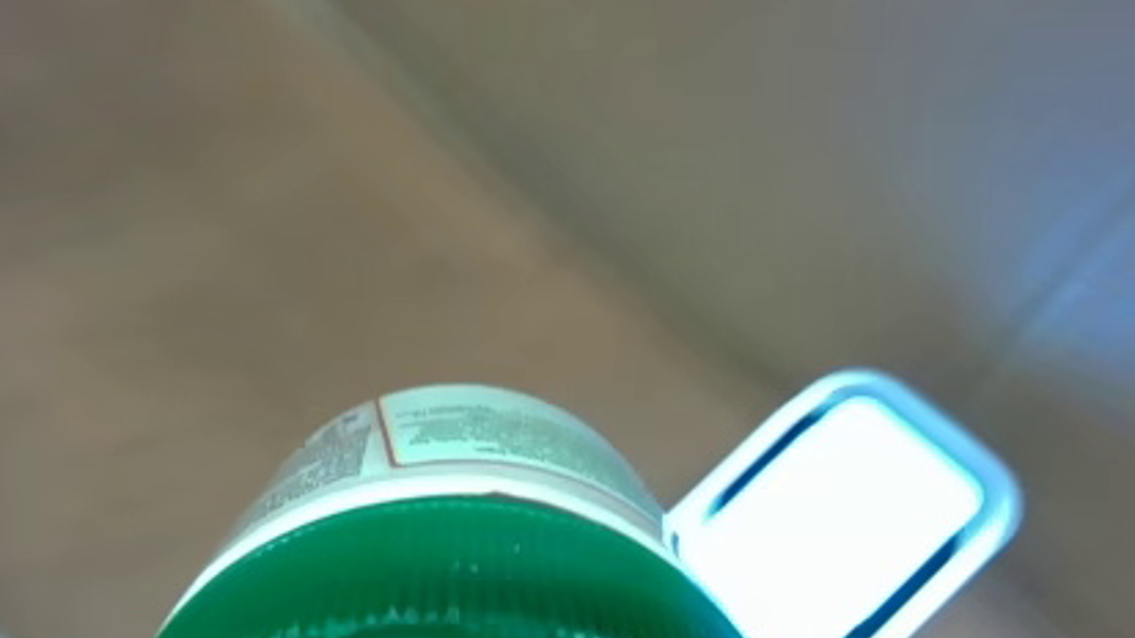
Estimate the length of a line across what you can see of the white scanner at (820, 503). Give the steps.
Real size: about 8.8 cm
Edges: (753, 433), (929, 615)
Size in pixels = sqrt((929 - 753)^2 + (615 - 433)^2) = 253 px
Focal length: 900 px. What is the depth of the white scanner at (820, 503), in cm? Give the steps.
Depth = focal length * real size / size in pixels = 900 * 8.8 / 253 = 31.3 cm
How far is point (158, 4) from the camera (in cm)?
65.2
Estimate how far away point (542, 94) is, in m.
0.464
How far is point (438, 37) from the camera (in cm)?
51.4
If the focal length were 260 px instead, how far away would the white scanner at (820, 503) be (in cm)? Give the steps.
Depth = focal length * real size / size in pixels = 260 * 8.8 / 253 = 9.0 cm
